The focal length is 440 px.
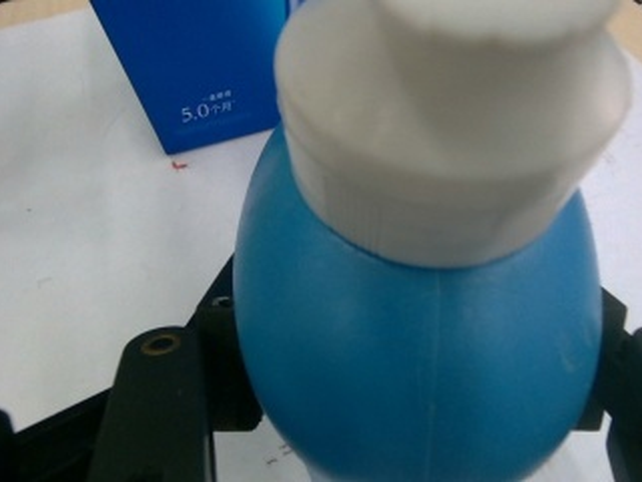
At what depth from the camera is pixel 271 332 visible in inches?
2.56

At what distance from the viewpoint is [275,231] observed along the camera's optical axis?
2.53 inches

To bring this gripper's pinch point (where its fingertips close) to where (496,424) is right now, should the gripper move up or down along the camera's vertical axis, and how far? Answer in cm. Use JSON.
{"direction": "down", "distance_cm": 1.9}

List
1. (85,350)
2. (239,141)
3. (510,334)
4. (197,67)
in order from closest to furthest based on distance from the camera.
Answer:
1. (510,334)
2. (85,350)
3. (197,67)
4. (239,141)

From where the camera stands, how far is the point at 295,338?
0.204 ft

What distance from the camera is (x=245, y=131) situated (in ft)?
0.971

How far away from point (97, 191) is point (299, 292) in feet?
0.864

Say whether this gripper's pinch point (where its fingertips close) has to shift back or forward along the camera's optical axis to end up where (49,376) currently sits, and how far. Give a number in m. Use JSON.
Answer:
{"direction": "forward", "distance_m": 0.108}

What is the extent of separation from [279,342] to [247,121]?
0.817 feet

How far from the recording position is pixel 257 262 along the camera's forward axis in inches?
2.64

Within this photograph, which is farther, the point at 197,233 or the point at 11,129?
the point at 11,129

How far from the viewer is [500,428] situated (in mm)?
59

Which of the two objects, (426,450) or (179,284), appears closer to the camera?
(426,450)

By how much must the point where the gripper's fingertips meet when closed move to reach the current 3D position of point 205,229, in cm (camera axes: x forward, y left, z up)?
(15.0, 8.3, 1.3)

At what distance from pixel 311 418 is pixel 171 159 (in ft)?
0.862

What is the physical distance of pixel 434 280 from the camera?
5.6 cm

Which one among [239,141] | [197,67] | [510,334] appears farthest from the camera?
[239,141]

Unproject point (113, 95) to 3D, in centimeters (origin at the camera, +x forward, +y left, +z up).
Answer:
(33.3, 15.4, 10.8)

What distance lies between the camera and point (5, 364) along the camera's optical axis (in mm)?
225

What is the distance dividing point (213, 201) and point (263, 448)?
0.478ft

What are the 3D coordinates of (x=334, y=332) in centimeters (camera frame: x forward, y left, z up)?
(5.9, -0.2, -1.2)

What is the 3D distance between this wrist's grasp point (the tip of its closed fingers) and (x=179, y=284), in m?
0.162

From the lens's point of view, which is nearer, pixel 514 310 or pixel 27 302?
pixel 514 310

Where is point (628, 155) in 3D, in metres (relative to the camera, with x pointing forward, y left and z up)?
(0.274, -0.204, 0.057)

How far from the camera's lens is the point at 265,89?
0.275m

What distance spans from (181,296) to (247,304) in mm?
182

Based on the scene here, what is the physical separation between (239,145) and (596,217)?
0.230 m
